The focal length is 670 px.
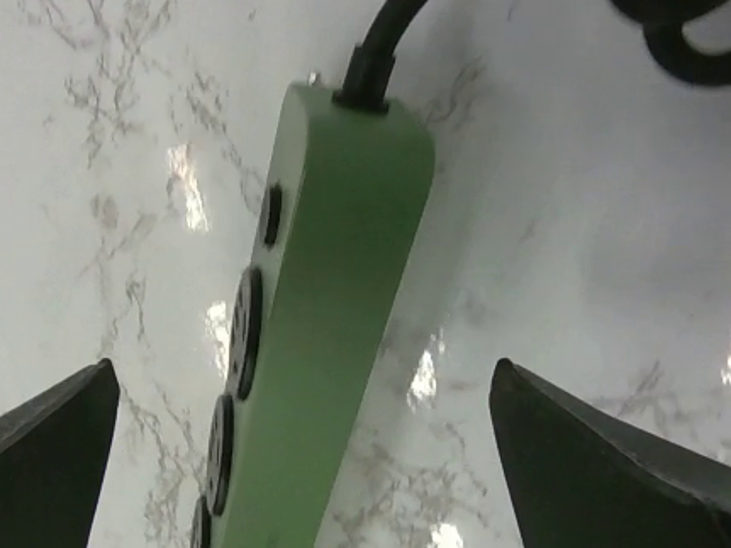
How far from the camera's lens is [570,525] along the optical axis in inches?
4.25

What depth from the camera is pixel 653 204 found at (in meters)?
0.164

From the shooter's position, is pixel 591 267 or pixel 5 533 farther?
pixel 591 267

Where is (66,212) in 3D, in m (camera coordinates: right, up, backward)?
(-0.111, 0.023, -0.239)

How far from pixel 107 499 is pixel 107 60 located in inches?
7.53

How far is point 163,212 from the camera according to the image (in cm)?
22.2

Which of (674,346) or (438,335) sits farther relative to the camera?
(438,335)

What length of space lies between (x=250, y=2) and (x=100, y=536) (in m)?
0.249

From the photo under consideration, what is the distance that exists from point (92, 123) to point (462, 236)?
0.132 m

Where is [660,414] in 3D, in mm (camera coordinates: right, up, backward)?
(78, -37, -180)

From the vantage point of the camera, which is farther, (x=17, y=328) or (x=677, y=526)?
(x=17, y=328)

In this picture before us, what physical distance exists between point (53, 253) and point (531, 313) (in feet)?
0.590

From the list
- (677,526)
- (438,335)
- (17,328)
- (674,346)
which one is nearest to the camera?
(677,526)

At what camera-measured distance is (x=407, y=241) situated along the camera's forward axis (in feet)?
0.485

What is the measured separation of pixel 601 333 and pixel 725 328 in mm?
28

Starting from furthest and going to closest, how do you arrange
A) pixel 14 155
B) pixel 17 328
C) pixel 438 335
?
pixel 17 328 > pixel 14 155 > pixel 438 335

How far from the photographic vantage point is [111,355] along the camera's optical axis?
25.6 cm

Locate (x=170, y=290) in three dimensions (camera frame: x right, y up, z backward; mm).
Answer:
(-70, -6, -233)

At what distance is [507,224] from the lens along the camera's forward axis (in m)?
0.179

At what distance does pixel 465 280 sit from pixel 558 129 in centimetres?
4.7

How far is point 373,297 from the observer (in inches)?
6.05

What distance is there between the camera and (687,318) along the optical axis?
0.170m

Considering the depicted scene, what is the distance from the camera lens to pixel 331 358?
0.160 m
